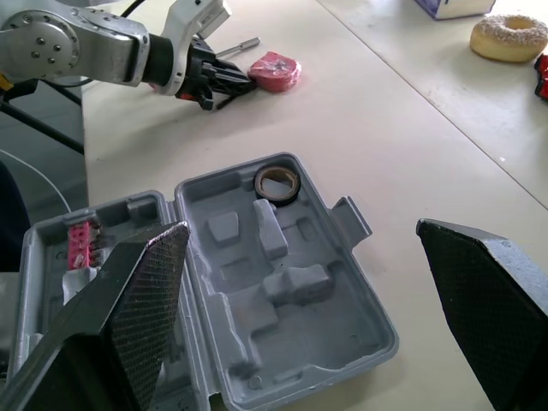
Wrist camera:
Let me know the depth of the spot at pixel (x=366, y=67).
45.0 cm
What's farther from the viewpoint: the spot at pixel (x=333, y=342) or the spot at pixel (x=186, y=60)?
The spot at pixel (x=186, y=60)
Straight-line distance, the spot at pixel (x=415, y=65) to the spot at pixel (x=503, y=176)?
20.6 cm
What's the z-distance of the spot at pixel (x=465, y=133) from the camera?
36.7 cm
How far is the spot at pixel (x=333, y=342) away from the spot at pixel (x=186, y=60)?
29.7 cm
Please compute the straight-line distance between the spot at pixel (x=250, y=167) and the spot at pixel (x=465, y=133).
24.1 cm
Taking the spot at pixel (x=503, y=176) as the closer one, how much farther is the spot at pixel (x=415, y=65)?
12.5 cm
